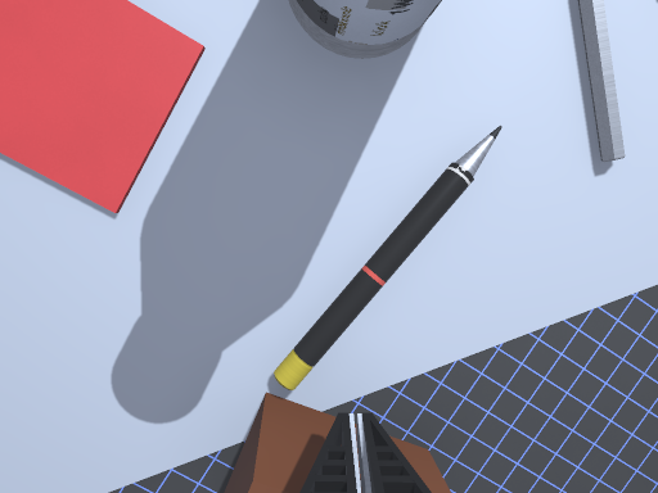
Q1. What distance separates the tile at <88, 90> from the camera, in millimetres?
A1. Roughly 151mm.

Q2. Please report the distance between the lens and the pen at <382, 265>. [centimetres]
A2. Estimated at 15.9cm.

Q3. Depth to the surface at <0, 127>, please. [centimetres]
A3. About 15.0cm from the camera.

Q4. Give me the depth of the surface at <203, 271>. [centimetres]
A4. 16.5cm, roughly.

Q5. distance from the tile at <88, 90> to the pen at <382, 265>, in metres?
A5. I get 0.122m.

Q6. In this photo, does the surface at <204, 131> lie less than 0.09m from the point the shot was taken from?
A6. no

